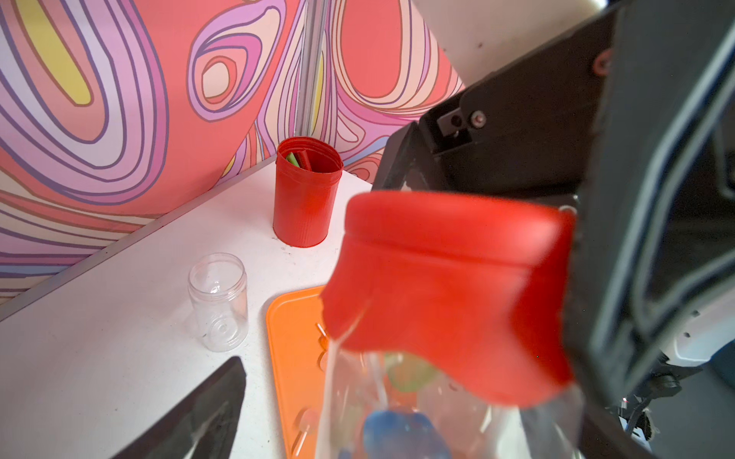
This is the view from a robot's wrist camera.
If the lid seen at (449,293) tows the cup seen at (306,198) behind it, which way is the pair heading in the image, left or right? right
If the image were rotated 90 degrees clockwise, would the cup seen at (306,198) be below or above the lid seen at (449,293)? above
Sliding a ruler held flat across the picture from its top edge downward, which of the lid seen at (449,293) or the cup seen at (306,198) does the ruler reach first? the cup
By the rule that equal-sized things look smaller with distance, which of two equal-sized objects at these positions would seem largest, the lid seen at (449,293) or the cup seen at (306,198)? the lid
